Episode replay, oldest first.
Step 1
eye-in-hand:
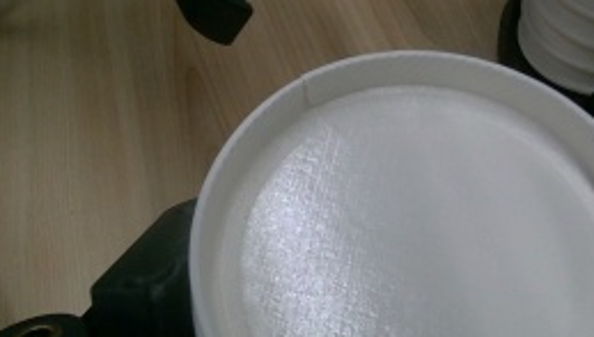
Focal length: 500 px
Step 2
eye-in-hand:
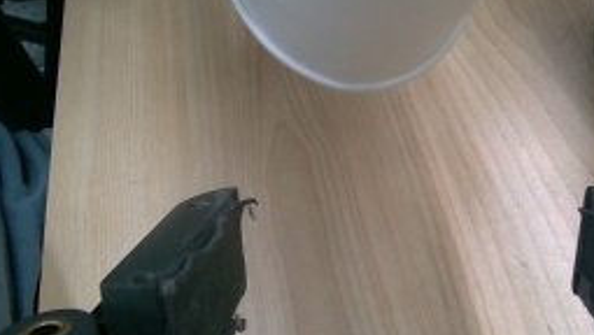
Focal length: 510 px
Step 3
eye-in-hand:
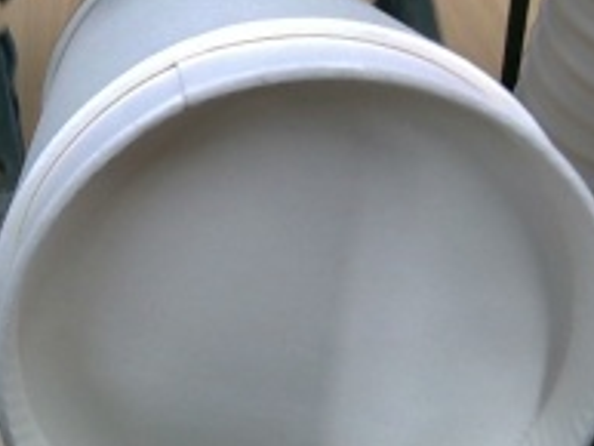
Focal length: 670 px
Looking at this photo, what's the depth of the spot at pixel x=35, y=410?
approximately 68 mm
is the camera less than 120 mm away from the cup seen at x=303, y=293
yes
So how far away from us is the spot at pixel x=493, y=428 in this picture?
approximately 80 mm
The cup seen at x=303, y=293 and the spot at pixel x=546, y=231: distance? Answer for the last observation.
approximately 25 mm
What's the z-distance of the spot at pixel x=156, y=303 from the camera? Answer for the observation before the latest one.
approximately 69 mm
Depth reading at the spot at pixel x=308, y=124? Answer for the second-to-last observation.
approximately 247 mm
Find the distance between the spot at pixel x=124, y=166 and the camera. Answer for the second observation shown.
approximately 269 mm
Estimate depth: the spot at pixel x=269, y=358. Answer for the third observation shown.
approximately 71 mm
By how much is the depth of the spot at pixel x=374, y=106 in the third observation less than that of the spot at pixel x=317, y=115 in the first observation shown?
30 mm
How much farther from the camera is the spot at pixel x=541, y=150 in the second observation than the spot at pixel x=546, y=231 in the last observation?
131 mm
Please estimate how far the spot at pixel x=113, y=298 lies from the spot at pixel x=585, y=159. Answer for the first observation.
approximately 78 mm
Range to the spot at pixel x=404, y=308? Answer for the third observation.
approximately 72 mm
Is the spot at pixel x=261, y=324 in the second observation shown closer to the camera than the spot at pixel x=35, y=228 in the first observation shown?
yes
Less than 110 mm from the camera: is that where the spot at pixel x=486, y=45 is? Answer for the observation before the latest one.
no
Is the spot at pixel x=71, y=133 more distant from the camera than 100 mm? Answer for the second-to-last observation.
yes
